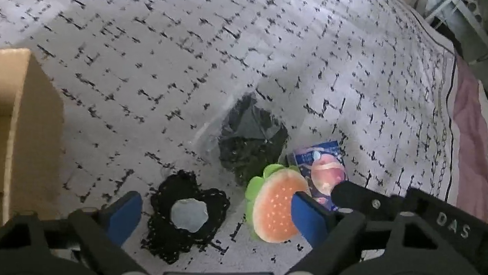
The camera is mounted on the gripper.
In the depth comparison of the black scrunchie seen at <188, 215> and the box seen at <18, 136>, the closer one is the box.
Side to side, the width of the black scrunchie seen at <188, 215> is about 5 cm.
